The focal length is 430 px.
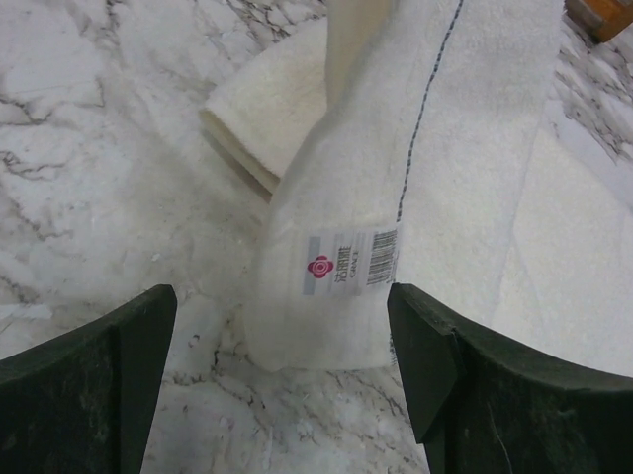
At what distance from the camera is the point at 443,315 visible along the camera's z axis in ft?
0.362

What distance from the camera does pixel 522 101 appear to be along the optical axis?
19.8cm

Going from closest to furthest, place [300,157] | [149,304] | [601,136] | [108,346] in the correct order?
[108,346], [149,304], [300,157], [601,136]

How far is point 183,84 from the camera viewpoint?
21.6cm

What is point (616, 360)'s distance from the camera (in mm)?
239

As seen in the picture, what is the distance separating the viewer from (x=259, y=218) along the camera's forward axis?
0.206 m

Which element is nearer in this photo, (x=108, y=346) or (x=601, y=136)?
(x=108, y=346)

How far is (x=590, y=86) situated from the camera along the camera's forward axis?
0.303 meters

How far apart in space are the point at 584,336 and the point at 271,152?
19.6 centimetres

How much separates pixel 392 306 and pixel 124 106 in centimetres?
15.8

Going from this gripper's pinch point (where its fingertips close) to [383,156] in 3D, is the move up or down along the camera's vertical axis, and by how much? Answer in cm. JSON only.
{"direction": "up", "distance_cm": 5.0}

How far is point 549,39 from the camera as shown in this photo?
0.187 meters

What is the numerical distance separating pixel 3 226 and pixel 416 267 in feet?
0.592

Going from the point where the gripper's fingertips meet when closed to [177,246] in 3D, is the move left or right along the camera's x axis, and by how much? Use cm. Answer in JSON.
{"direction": "left", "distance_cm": 5.1}

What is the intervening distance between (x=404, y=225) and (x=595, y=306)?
0.136 m

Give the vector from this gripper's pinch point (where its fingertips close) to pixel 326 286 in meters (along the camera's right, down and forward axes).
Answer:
(0.016, 0.000, 0.017)

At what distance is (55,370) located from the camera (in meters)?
0.075

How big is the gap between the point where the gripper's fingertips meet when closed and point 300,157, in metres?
0.049

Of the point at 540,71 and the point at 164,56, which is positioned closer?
the point at 540,71

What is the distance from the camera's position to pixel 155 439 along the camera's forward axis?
167 millimetres

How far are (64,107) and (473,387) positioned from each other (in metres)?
0.207

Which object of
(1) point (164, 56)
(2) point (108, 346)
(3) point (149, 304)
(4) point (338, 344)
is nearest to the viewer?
(2) point (108, 346)

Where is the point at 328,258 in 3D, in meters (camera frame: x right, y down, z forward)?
(0.004, 0.008, 0.160)

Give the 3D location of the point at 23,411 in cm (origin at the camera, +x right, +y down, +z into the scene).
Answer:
(-4.6, 2.7, 6.5)

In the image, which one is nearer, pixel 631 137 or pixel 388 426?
pixel 388 426

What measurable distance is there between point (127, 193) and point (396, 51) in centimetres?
12.9

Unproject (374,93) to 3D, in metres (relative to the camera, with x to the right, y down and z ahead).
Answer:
(0.021, -0.052, 0.155)
